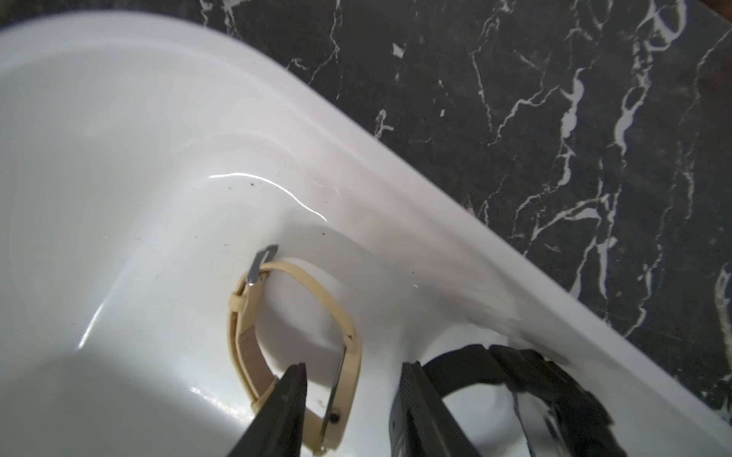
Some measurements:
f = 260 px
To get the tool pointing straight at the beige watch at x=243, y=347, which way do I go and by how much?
left by 4 cm / up by 1 cm
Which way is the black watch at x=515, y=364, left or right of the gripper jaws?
right
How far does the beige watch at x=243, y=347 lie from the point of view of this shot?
10 cm
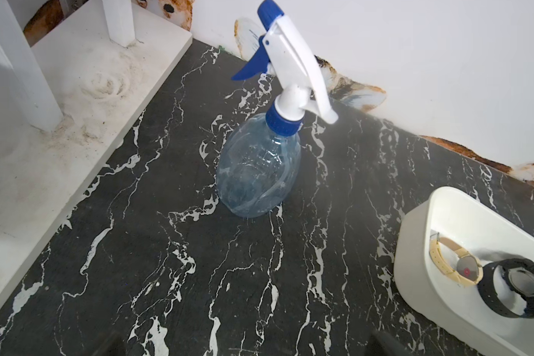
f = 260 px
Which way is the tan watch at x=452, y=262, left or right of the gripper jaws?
right
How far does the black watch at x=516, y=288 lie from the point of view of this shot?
33 cm
